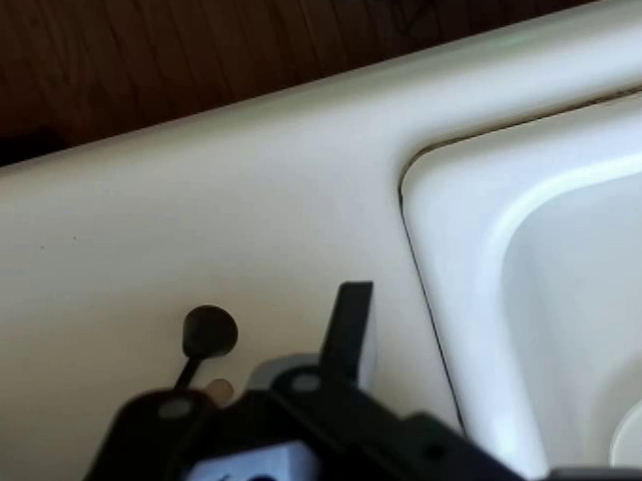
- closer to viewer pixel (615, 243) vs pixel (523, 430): Pixel (523, 430).
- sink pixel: (471, 280)
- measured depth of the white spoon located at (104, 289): White spoon not found.
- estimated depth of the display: No display in view.
